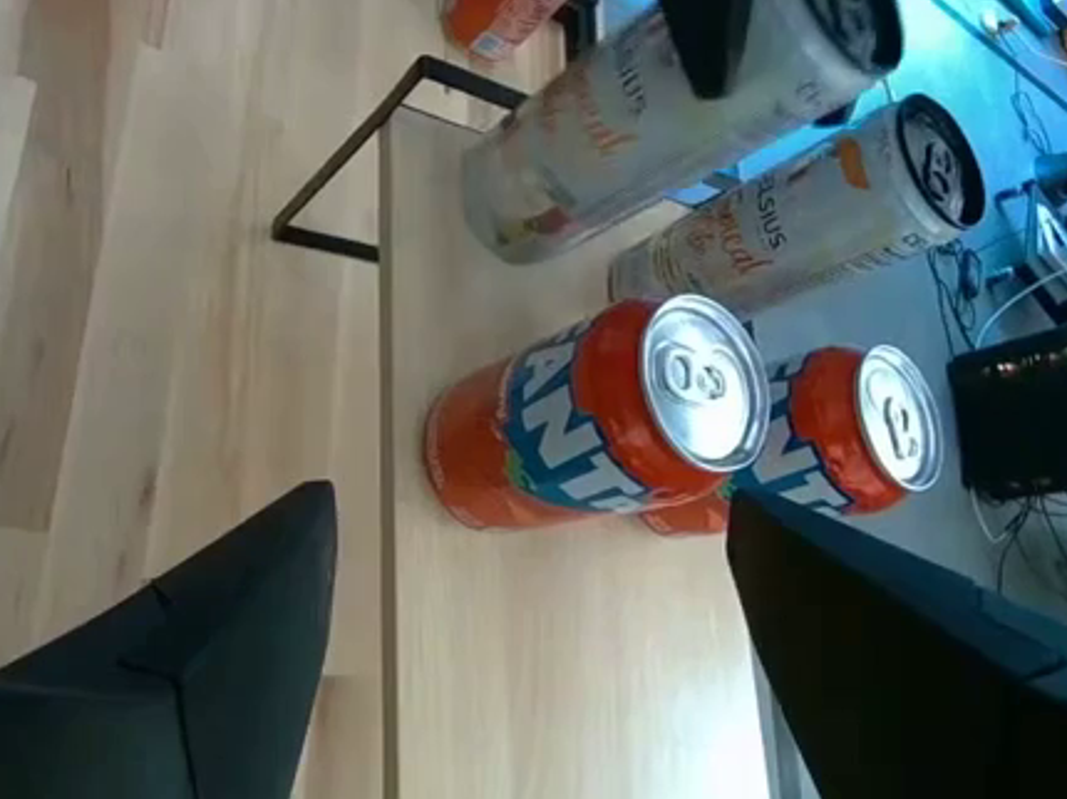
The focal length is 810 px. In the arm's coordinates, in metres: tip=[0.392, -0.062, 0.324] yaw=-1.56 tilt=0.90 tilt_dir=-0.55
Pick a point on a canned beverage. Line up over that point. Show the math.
Canned beverage: at (616, 137)
Spot straight below the gripper: (104, 633)
Gap right in the image: about 0.090 m
Gap up in the image: about 0.146 m
Image right, in the arm's axes = (cos(yaw), sin(yaw)) = (cos(-1.56), sin(-1.56)) = (0.011, -1.000)
Image up, in the arm's axes = (-sin(yaw), cos(yaw)) = (1.000, 0.011)
Move = gap right * image right + gap up * image up = 0.090 * (0.011, -1.000) + 0.146 * (1.000, 0.011) = (0.147, -0.088) m
Goal = tip + move = (0.392, -0.062) + (0.147, -0.088) = (0.539, -0.150) m
Distance to move = sqrt(0.147^2 + (-0.088)^2) = 0.171 m
Lined up before moving (within 0.02 m)? 0.171 >= 0.02, so no
